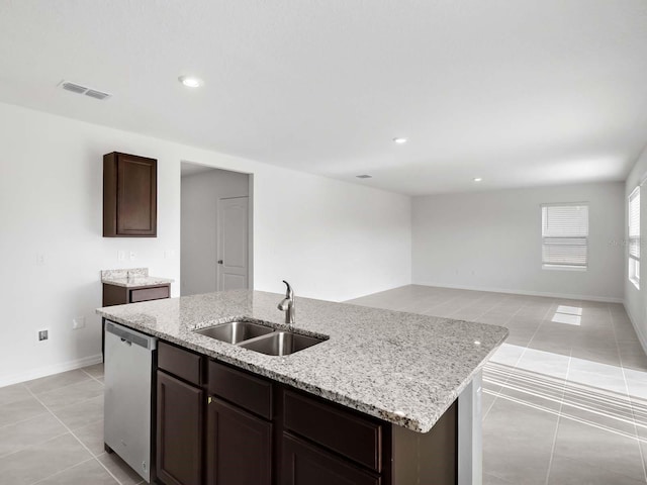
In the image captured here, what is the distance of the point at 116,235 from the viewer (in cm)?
382

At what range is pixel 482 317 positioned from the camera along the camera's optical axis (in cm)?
617

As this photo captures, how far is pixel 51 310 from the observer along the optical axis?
366 cm

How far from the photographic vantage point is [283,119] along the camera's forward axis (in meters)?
3.74

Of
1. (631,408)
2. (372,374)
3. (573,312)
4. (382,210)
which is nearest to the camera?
(372,374)

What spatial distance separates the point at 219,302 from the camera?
8.46ft

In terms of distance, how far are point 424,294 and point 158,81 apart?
734cm

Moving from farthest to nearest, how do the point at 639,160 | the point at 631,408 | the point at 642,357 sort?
the point at 639,160 → the point at 642,357 → the point at 631,408

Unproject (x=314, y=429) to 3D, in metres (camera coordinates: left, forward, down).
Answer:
(0.03, 1.22, 0.63)

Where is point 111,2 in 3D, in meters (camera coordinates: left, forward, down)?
(1.12, 1.91, -1.27)

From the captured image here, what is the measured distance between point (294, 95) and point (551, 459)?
3251 mm

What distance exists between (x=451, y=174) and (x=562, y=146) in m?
2.23

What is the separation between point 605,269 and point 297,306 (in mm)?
8338

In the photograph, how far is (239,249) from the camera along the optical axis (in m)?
6.10

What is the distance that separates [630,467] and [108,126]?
5.31 metres

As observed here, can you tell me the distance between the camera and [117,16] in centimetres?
202

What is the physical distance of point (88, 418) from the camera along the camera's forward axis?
273 centimetres

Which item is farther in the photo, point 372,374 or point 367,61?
point 367,61

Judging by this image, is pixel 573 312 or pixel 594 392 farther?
pixel 573 312

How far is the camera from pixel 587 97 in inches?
123

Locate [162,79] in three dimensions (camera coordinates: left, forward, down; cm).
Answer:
(125, 279, -127)

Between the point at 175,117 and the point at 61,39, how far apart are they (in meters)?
1.41

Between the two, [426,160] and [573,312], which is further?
[573,312]
